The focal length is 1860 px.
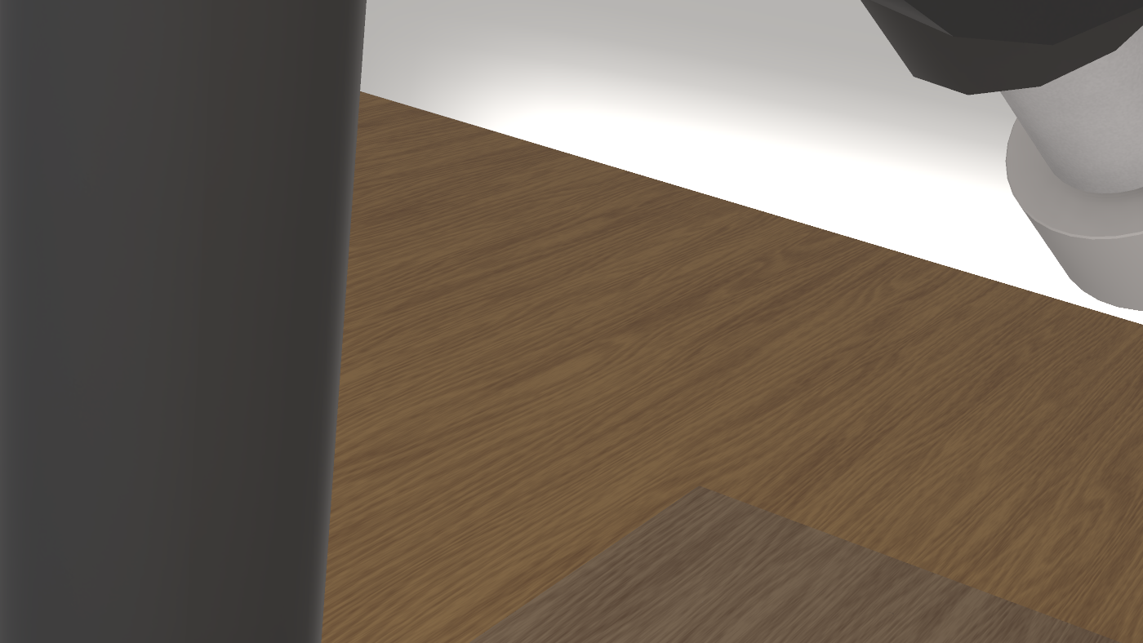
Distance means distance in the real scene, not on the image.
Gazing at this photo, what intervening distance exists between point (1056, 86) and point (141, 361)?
0.22 meters

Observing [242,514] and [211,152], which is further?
[242,514]

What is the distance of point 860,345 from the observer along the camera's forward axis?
4054 millimetres

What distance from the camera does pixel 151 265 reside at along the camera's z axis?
39.4cm

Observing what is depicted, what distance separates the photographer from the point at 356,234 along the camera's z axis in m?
4.22

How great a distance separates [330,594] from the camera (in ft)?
8.63

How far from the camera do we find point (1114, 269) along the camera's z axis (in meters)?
0.48

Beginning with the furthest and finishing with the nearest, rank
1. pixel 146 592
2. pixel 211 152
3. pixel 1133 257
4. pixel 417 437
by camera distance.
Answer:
pixel 417 437
pixel 1133 257
pixel 146 592
pixel 211 152

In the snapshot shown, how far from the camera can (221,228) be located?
0.39m

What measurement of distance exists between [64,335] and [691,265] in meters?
4.03

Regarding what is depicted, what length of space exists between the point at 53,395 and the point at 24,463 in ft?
0.07

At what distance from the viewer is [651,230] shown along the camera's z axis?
4638 millimetres

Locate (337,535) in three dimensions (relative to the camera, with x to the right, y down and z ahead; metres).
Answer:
(-0.353, 0.324, 2.805)

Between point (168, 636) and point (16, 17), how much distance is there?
0.14 metres

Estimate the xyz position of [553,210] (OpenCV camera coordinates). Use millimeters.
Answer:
(-44, -280, 4669)

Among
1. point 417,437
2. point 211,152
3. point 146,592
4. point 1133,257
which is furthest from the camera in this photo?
point 417,437

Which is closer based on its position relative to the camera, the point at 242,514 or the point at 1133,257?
the point at 242,514

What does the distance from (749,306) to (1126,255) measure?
372.3 centimetres

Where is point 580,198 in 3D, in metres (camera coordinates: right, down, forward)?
(0.022, -0.318, 4.810)

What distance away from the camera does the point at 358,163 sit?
4.78 metres

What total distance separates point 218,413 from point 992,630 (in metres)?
0.65

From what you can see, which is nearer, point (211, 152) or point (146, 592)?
point (211, 152)

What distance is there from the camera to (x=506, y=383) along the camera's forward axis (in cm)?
350.6
